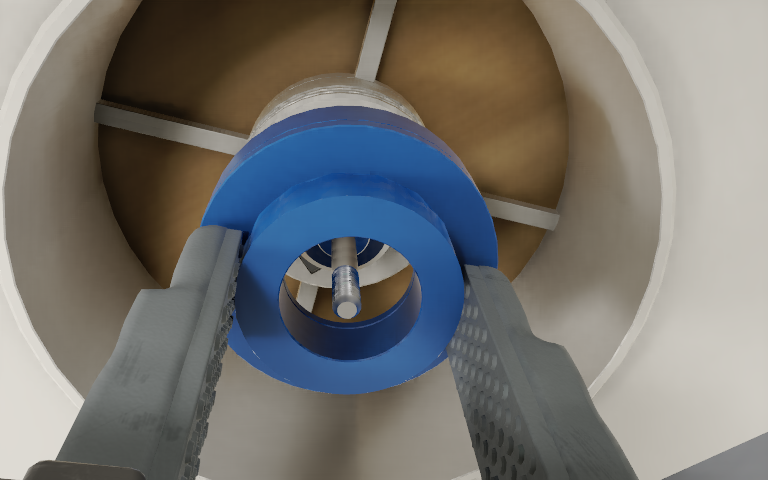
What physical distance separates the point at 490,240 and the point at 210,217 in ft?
0.201

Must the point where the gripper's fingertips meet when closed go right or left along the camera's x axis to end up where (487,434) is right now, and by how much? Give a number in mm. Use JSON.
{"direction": "right", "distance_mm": 26}

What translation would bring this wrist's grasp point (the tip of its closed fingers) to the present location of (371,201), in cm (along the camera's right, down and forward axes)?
(0.6, -1.8, -2.0)

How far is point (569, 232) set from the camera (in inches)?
8.62

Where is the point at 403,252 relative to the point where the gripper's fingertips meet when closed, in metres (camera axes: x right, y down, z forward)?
(0.012, -0.008, -0.014)

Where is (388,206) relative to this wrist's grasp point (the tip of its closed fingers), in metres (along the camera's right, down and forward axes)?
(0.009, -0.017, -0.019)

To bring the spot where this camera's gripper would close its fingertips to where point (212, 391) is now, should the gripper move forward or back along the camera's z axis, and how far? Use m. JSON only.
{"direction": "back", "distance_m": 0.041}

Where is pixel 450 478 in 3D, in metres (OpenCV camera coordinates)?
(0.019, 0.067, 0.192)

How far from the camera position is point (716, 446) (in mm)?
204

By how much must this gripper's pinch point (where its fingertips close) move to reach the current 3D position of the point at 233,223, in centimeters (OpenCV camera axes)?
(-2.4, -1.4, -0.6)

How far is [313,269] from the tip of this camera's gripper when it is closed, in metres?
0.053

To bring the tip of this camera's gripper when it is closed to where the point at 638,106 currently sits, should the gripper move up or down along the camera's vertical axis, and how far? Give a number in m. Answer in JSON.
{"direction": "up", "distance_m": 0.040}

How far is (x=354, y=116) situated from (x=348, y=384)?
5.8 centimetres

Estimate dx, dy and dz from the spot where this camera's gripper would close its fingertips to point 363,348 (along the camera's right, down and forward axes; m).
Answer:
(0.003, 0.014, 0.000)

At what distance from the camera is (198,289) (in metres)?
0.118

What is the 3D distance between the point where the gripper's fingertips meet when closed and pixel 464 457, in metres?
0.075

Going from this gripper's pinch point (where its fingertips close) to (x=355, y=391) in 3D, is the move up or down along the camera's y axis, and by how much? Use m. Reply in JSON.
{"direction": "down", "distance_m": 0.023}

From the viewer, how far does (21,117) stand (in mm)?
141

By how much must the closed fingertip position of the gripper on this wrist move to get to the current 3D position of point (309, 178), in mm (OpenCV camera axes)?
(-8, -23, -9)

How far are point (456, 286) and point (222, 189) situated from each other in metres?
0.053
